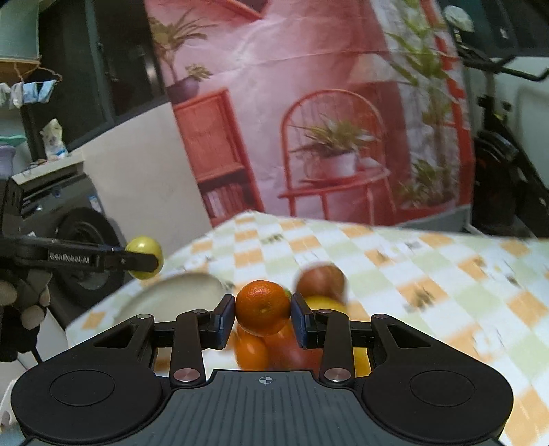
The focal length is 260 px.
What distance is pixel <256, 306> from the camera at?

13.0 cm

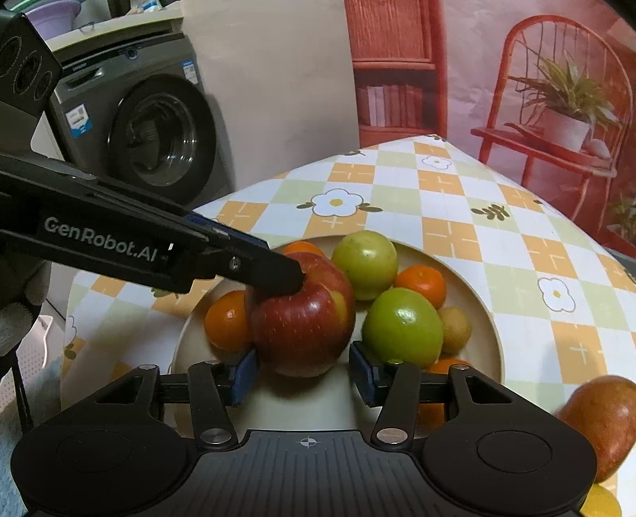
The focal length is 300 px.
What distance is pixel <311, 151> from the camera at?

113.6 cm

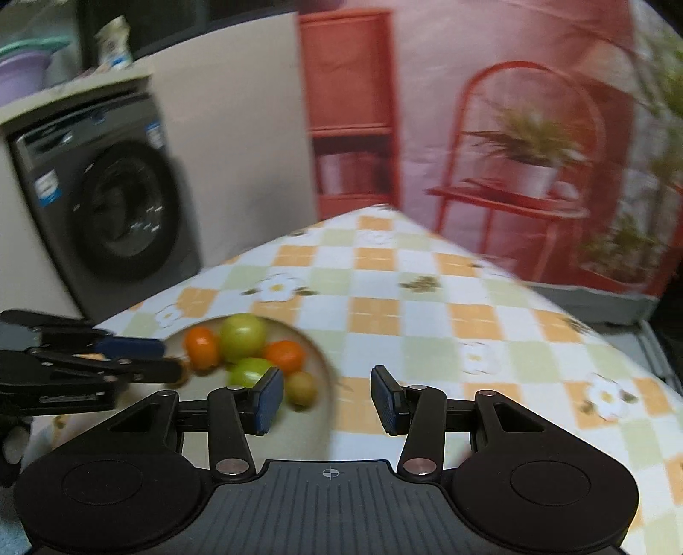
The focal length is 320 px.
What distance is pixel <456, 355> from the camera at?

28.2 cm

